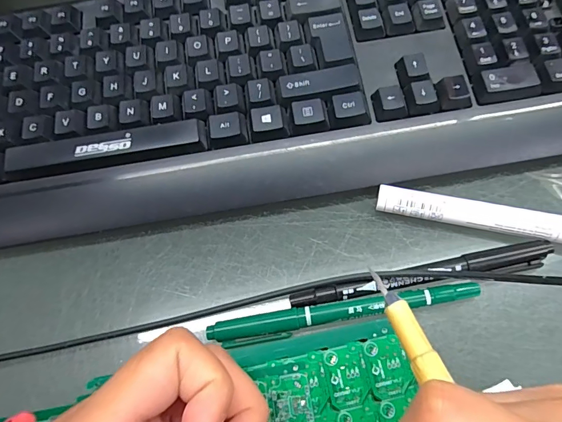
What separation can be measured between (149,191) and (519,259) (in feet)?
0.68

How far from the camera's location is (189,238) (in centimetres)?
23.9

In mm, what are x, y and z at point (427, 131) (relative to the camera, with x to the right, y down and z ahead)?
(86, -47, 226)

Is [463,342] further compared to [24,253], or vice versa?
[24,253]

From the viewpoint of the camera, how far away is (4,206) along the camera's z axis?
0.24 meters

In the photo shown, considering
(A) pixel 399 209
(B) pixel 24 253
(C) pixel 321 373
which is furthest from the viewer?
(B) pixel 24 253

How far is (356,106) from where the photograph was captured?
0.738 ft

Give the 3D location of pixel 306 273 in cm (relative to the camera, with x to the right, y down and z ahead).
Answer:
(1.5, 3.4, 22.1)

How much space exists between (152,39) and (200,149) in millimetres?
83

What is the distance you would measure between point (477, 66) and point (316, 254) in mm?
146

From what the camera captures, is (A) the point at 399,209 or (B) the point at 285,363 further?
(A) the point at 399,209

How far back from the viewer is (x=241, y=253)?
0.753 feet

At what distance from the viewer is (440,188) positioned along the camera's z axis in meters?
0.23

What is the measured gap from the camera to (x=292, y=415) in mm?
181

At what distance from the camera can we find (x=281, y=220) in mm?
236

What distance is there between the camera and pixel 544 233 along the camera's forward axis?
204 mm

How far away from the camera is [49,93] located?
24.6 cm

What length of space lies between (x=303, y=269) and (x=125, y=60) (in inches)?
6.59

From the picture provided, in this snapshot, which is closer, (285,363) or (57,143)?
(285,363)

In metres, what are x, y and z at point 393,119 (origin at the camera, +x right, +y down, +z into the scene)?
(0.067, -0.054, 0.228)

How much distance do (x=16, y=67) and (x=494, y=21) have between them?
299 millimetres

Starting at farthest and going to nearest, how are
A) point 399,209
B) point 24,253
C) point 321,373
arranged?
point 24,253 → point 399,209 → point 321,373

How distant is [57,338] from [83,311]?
0.02 meters
